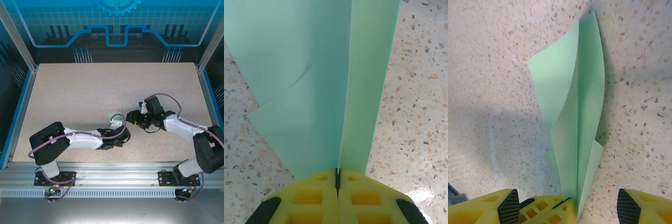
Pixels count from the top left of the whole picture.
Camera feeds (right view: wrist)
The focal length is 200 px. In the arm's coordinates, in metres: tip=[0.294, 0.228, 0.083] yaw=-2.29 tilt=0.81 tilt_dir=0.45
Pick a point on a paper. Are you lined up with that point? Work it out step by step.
Paper: pixel (577, 116)
Spot straight below the gripper: (640, 157)
Gap right in the picture: about -0.060 m
Gap up in the picture: about 0.025 m
Picture right, in the arm's axes = (cos(yaw), sin(yaw)) = (cos(-2.29), sin(-2.29)) = (-0.659, -0.752)
Picture up, in the arm's axes = (-sin(yaw), cos(yaw)) = (0.752, -0.659)
Move = gap right * picture right + gap up * picture up = -0.060 * (-0.659, -0.752) + 0.025 * (0.752, -0.659) = (0.058, 0.029) m
Goal = tip + move = (0.294, 0.228) + (0.058, 0.029) = (0.352, 0.257) m
Distance to move = sqrt(0.058^2 + 0.029^2) = 0.065 m
Lined up (within 0.02 m)? 0.065 >= 0.02, so no
